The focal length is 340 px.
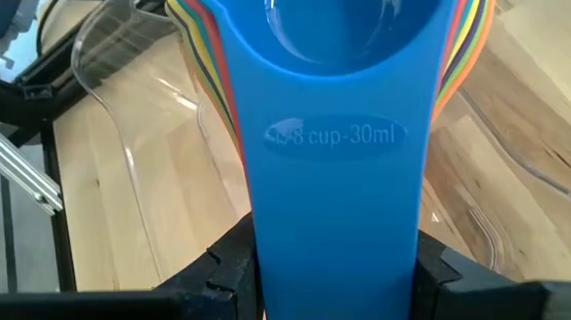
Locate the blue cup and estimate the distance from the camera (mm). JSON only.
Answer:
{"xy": [336, 174], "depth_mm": 69}

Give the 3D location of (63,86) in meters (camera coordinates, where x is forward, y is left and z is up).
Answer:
(0.372, 0.247, 0.081)

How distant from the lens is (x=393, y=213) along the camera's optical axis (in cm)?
7.0

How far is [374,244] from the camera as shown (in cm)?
7.2

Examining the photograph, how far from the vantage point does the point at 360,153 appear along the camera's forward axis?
2.64 inches

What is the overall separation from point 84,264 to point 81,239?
0.03m

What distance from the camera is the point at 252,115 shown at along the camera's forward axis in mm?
69

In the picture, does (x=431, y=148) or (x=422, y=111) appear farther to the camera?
(x=431, y=148)

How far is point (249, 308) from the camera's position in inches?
2.82

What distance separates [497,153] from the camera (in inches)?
7.76

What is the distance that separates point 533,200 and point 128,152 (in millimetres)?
324

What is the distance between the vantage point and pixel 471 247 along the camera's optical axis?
0.627ft

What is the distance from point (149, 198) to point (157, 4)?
0.18m

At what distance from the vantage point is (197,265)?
66 millimetres

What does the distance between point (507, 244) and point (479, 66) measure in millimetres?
110

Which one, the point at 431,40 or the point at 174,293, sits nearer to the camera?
the point at 174,293

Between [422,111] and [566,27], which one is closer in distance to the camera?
[422,111]

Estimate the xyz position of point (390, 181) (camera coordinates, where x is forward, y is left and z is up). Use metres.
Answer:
(0.068, -0.021, -0.004)
